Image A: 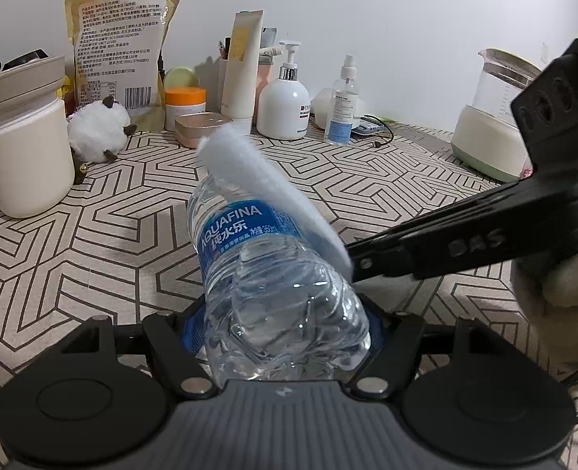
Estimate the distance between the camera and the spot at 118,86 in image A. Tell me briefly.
31.6 cm or so.
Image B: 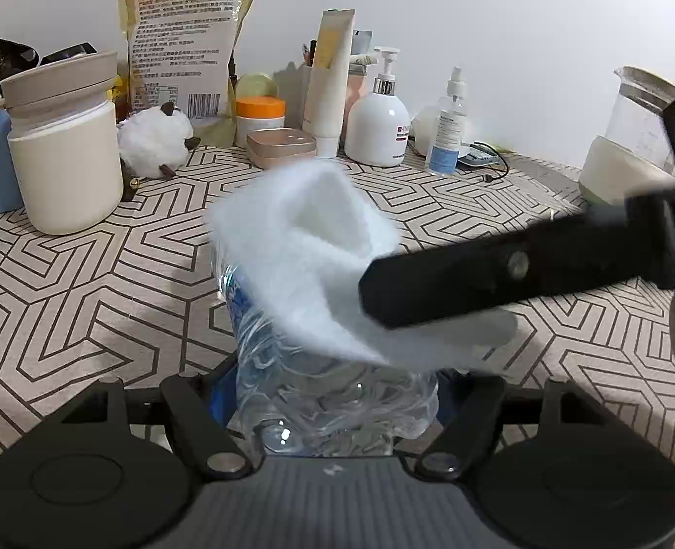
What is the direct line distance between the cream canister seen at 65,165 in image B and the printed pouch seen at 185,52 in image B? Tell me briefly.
Somewhere around 22.8 cm.
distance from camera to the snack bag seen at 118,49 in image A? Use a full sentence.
The camera is 29.6 cm from the snack bag seen at 118,49 in image A.
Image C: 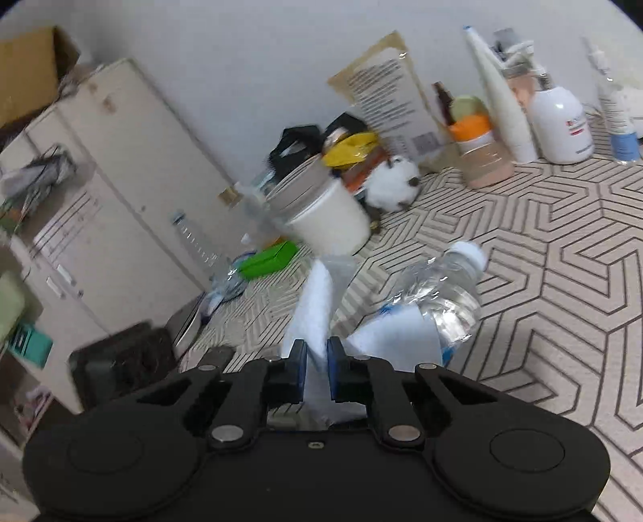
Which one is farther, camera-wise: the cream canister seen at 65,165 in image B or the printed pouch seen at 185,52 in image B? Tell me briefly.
The printed pouch is the farther one.
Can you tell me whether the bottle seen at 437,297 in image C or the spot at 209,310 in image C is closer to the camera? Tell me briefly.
The bottle seen at 437,297 in image C sits closer.
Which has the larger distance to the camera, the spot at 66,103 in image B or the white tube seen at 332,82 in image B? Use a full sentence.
That would be the white tube seen at 332,82 in image B.
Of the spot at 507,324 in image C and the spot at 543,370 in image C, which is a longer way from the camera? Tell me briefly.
My answer is the spot at 507,324 in image C.
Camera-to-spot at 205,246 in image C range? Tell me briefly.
Approximately 57.3 cm.
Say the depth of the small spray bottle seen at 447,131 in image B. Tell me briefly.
It's roughly 38.4 cm from the lens.
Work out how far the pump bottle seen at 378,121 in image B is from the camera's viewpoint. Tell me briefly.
It's about 38.3 cm away.
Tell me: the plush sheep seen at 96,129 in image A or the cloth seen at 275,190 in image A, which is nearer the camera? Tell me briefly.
The cloth, I think.
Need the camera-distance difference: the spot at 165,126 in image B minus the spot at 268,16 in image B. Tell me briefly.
I'd say -13.3 cm.
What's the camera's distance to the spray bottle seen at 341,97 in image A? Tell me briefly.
Depth: 37.8 cm.
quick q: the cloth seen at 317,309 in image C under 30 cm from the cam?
Yep.
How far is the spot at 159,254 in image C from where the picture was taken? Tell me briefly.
About 97.3 cm.
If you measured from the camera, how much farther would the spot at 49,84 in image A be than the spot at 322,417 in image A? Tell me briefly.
10.8 cm more distance.
